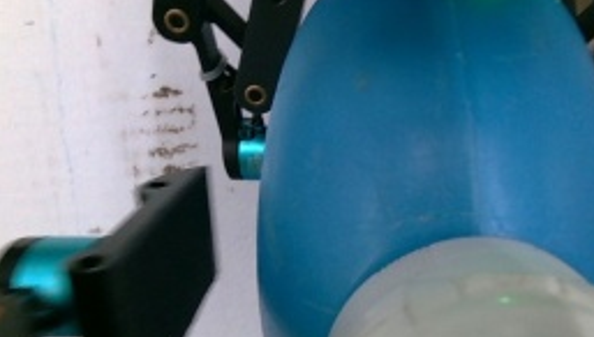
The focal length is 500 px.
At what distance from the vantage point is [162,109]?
12.02 inches

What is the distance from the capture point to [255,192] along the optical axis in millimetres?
306

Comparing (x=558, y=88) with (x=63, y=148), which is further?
(x=63, y=148)

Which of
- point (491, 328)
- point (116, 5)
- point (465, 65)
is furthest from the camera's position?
point (116, 5)

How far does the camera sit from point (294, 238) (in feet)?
0.269

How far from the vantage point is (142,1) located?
0.982 ft

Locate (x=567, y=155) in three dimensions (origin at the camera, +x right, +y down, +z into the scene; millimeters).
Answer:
(44, -2, 76)

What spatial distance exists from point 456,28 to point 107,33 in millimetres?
265

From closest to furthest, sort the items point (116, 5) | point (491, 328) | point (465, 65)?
point (491, 328) → point (465, 65) → point (116, 5)

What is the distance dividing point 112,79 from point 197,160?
67mm

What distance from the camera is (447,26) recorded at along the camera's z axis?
8.1 cm

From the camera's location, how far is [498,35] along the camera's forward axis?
3.15 inches

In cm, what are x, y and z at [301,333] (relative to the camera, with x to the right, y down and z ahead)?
(0.1, 2.7, 8.1)

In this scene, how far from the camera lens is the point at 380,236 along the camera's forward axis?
0.076 metres

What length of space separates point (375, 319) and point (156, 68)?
0.876ft

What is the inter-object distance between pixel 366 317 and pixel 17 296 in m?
0.048

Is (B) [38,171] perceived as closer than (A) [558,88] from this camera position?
No

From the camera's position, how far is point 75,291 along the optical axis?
7.3 cm

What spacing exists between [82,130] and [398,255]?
277 millimetres

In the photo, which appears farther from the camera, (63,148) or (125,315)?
(63,148)

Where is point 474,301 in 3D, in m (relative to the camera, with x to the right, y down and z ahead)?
(0.022, 0.016, 0.058)

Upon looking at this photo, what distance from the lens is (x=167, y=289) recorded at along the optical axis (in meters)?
0.089

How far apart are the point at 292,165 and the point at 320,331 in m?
0.027
